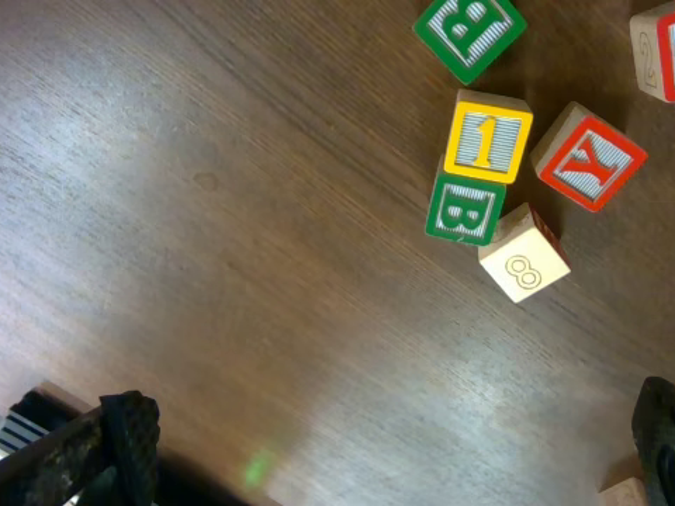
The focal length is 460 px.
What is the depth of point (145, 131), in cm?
24.2
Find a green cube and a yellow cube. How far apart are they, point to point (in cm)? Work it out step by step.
Green cube: pixel (467, 198), depth ≈ 19.7 cm
Yellow cube: pixel (491, 118), depth ≈ 17.9 cm
Difference across the image ≈ 3.0 cm
Depth difference = 19.7 − 17.9 = 1.8 cm
Distance = √(difference across the image² + depth difference²) = √(3.0² + 1.8²) = 3.5 cm
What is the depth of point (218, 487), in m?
0.39
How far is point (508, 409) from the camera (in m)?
0.29
